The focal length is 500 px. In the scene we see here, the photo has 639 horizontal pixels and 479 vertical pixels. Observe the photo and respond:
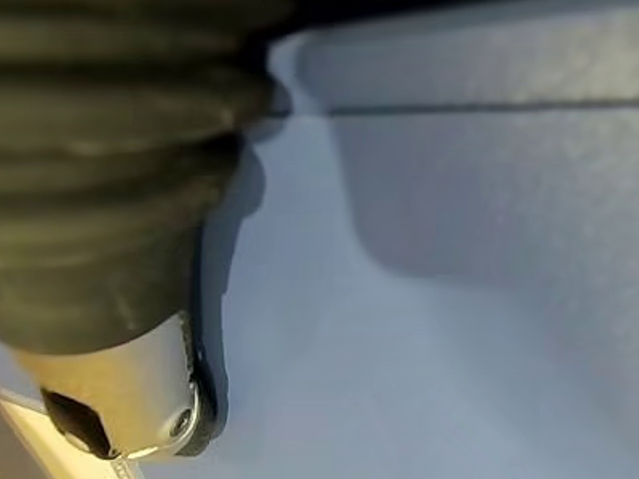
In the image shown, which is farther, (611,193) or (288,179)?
(288,179)

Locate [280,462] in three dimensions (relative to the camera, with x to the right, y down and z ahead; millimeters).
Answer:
(-8, 43, 94)

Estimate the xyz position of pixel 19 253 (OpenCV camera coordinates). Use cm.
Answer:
(-4.3, 0.2, 7.2)

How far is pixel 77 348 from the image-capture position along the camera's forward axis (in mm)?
72

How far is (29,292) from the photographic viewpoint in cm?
7.0

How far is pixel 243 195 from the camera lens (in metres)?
0.074

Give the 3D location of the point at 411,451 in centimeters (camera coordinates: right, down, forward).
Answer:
(1.4, 3.1, 7.2)

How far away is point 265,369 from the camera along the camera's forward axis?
85 mm

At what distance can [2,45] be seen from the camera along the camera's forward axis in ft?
0.273

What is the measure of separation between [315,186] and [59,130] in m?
0.040

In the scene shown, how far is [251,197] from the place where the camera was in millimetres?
73

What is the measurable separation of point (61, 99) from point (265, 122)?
0.033 meters

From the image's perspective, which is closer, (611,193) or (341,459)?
(611,193)

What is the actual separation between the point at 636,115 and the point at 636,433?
33mm

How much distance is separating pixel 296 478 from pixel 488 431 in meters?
0.044

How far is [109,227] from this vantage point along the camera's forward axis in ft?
0.240

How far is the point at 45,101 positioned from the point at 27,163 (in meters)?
0.013

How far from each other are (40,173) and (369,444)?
0.245 feet

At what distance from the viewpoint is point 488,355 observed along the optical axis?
6.0cm

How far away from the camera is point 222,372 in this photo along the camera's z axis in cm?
9.3
